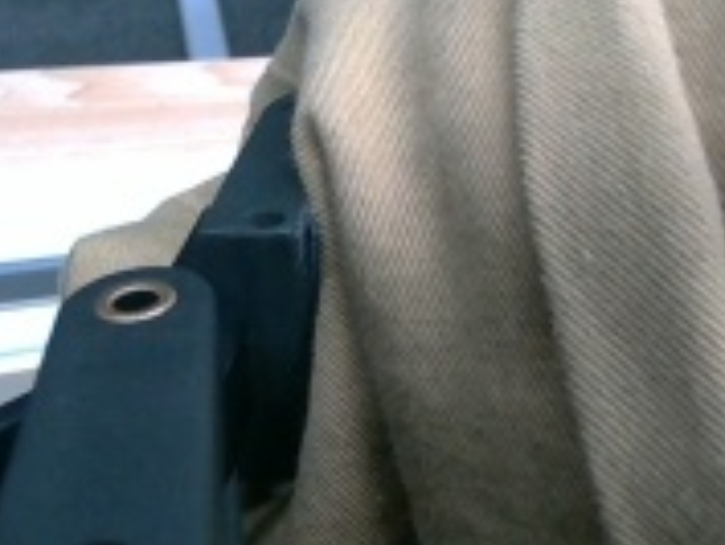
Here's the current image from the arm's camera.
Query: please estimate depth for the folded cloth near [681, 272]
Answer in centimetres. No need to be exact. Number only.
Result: 6
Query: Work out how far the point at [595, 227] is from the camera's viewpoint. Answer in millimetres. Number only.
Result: 65
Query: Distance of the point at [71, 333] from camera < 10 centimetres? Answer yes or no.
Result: Yes
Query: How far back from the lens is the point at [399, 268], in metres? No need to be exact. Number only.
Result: 0.08
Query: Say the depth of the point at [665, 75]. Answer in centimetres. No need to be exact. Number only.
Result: 6
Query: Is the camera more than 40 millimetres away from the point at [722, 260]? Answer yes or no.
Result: Yes
